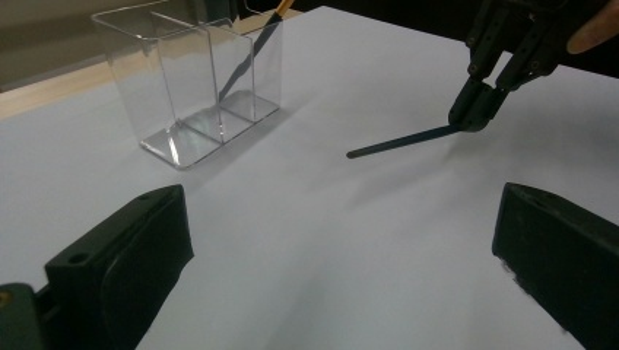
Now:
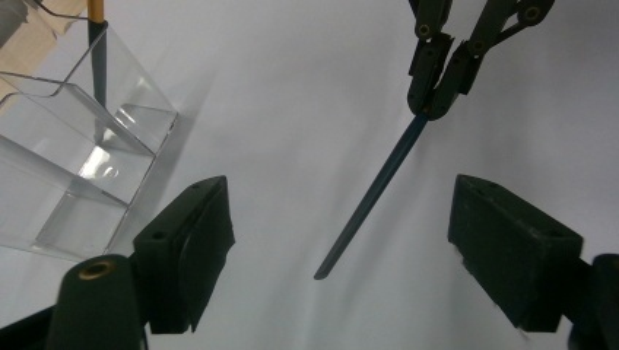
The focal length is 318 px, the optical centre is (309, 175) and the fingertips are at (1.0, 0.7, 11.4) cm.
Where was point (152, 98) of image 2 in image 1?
[271, 90]
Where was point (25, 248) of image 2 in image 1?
[139, 139]
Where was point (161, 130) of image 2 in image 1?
[264, 112]
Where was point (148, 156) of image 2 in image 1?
[249, 122]
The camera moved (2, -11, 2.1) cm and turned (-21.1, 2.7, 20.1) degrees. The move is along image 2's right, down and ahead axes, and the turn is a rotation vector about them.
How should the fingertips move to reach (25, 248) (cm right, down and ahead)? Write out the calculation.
Same point in image 1: (139, 139)
Lens distortion: small
Without the rotation = (139, 139) rotated by (21.1, -2.7, -20.1) degrees = (81, 84)
Shift in y = 84 - 248 = -164 px
Pixels from centre = 84 - 175 = -91 px
Depth = (focal length × move down - pixels from centre × move ahead) / shift = (318 × (-11) - (-91) × 2.1) / (-164) = (-3498 - (-191.1)) / (-164) = -3306.9 / (-164) = 20.2 cm
Right of the camera ≈ -18.3 cm
Down from the camera ≈ 4.7 cm
Offset = (right, down, depth) - fingertips = (-18.3, 4.7, 20.2) - (1.0, 0.7, 11.4) = (-19.3, 4.0, 8.8) cm
Between the fingers? no
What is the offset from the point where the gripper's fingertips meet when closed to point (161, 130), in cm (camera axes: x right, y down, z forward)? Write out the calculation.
Same point in image 1: (264, 112)
Lens distortion: small
Without the rotation = (264, 112) rotated by (21.1, -2.7, -20.1) degrees = (196, 2)
Shift in y = 2 - 130 = -128 px
Pixels from centre = 2 - 175 = -173 px
Depth = (focal length × move down - pixels from centre × move ahead) / shift = (318 × (-11) - (-173) × 2.1) / (-128) = (-3498 - (-363.3)) / (-128) = -3134.7 / (-128) = 24.5 cm
Right of the camera = (x - centre x) × depth / focal length = (161 - 309) × 24.5 / 318 = -11.4 cm
Down from the camera = (y - centre y) × depth / focal length = (130 - 175) × 24.5 / 318 = -3.5 cm
Offset = (right, down, depth) - fingertips = (-11.4, -3.5, 24.5) - (1.0, 0.7, 11.4) = (-12.4, -4.2, 13.1) cm
Between the fingers? no
